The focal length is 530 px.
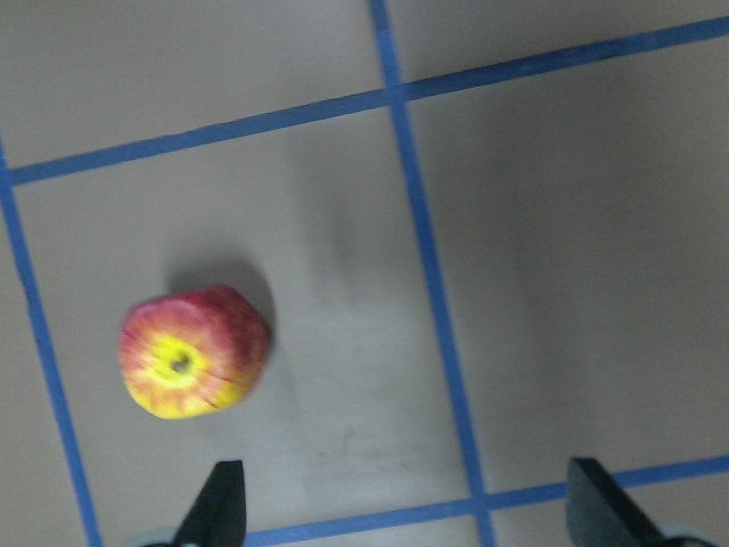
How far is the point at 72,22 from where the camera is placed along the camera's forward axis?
29.9 centimetres

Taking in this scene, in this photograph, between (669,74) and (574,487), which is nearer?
(574,487)

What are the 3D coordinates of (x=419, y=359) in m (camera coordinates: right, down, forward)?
(0.029, 0.051, 0.307)

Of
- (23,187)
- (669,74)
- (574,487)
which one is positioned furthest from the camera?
(23,187)

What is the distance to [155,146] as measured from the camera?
0.303 metres

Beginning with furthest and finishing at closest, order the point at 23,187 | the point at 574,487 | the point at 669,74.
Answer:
the point at 23,187 > the point at 669,74 > the point at 574,487

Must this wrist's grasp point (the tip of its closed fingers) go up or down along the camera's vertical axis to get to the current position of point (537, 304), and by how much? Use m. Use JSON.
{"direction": "up", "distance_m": 0.040}

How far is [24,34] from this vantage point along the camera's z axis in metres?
0.301

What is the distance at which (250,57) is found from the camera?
0.296 meters

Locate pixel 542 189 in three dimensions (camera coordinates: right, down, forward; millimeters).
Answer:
(97, -47, 295)

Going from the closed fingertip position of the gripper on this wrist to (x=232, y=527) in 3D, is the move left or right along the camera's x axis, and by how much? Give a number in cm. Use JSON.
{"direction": "left", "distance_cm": 4.6}

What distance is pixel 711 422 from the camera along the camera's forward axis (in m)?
0.301

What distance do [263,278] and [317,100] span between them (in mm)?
106

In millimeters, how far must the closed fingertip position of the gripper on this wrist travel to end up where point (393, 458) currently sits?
161

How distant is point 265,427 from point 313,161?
160 mm

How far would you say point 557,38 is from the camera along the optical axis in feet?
0.943

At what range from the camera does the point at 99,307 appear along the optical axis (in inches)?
12.36

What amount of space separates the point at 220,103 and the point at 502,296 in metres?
0.195

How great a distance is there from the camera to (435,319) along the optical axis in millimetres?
305

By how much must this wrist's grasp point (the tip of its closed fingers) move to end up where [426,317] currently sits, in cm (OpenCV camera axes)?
(2.1, -3.3, 14.4)

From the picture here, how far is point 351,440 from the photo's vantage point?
313 millimetres

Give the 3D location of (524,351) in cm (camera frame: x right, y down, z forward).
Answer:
(8.9, 4.5, 30.4)

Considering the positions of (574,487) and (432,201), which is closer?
(574,487)

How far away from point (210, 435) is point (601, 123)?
28.9cm

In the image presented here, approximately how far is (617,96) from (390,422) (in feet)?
0.735

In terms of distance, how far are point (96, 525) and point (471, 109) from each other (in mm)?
337

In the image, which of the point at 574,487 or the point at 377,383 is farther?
the point at 377,383
